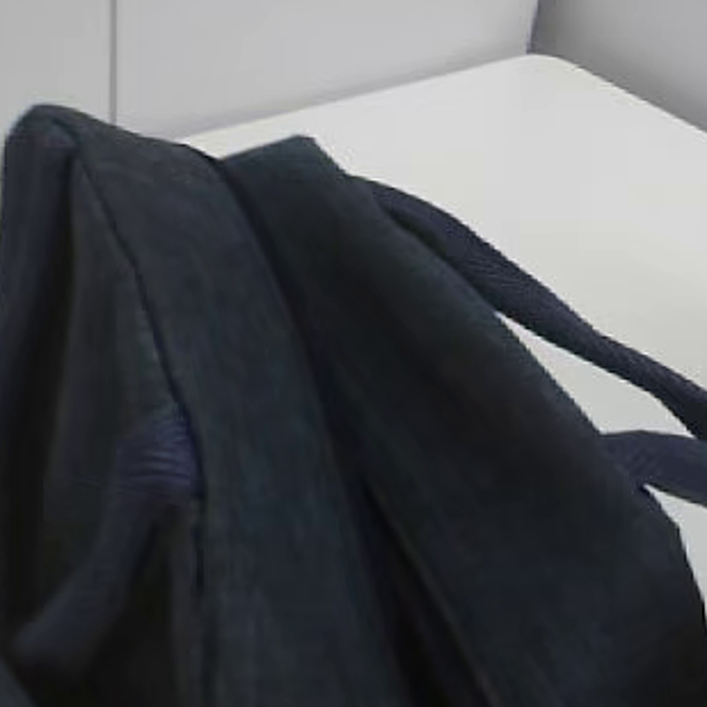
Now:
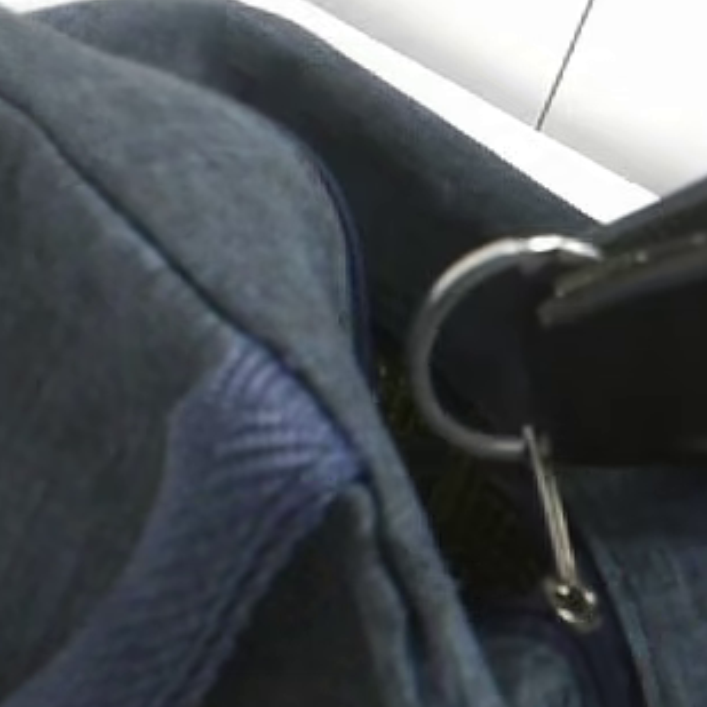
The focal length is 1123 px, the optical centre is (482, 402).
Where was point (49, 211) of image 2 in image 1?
[145, 319]
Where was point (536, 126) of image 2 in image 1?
out of view
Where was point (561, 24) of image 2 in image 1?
out of view
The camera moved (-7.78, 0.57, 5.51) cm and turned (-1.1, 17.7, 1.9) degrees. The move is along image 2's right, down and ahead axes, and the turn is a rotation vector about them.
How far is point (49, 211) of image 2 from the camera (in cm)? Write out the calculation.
Same point in image 1: (145, 319)
Lens distortion: small
Without the rotation = (145, 319) rotated by (1.1, -17.7, -1.9) degrees = (-292, 301)
Disparity in x = -292 − 49 = -341 px
Pixels from centre = -292 − 482 = -774 px
Depth = (focal length × move right − pixels from centre × move ahead) / disparity = (1123 × (-7.78) − (-774) × 5.51) / (-341) = (-8736.94 − (-4264.74)) / (-341) = -4472.2 / (-341) = 13.1 cm
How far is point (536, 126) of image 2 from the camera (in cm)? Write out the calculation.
Same point in image 1: out of view, so can't triangulate
Estimated depth ≈ 77.8 cm
